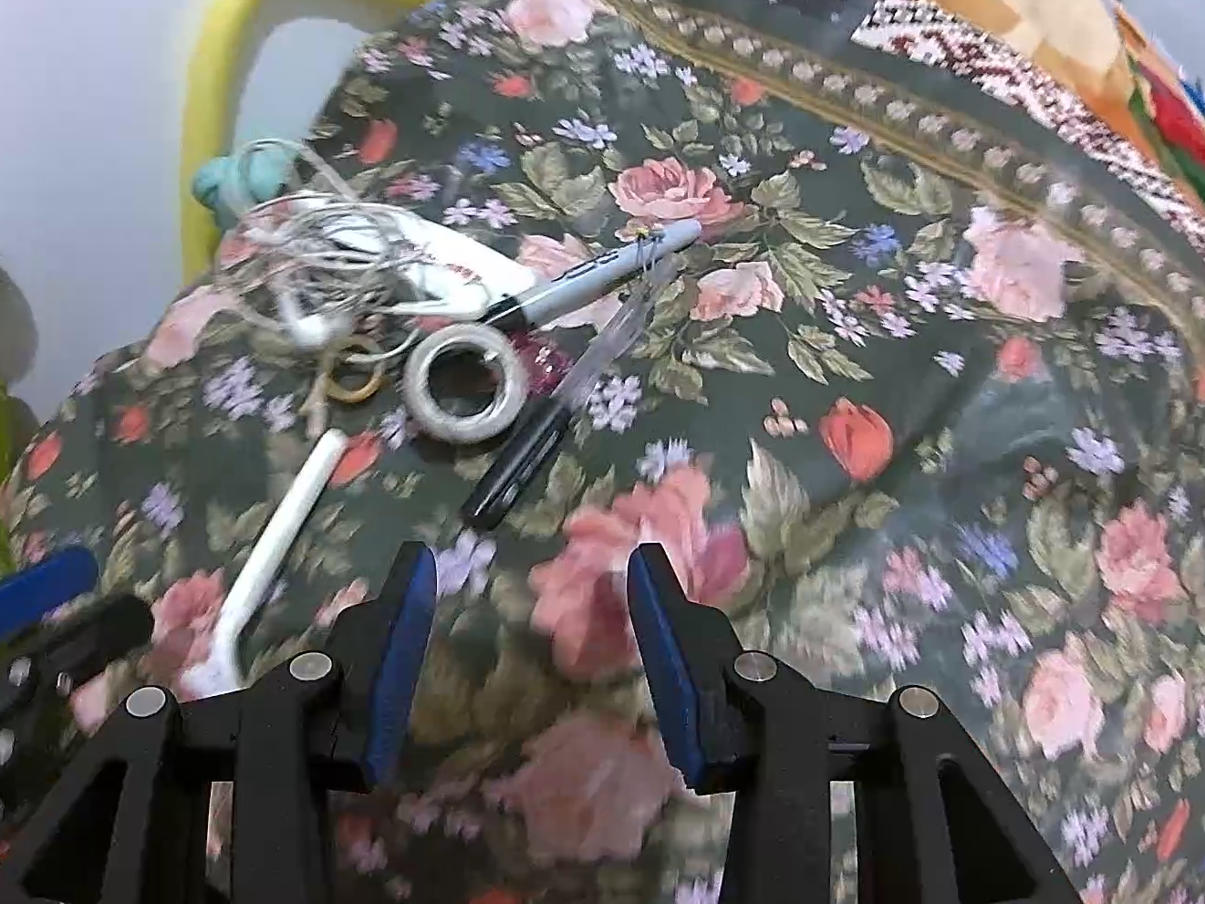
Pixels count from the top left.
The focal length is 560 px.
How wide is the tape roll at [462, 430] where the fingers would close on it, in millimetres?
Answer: around 39 millimetres
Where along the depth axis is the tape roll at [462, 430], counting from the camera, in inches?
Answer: around 7.0 inches
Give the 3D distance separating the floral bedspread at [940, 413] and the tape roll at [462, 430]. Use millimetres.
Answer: around 159 millimetres
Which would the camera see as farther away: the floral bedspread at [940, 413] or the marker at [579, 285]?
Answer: the marker
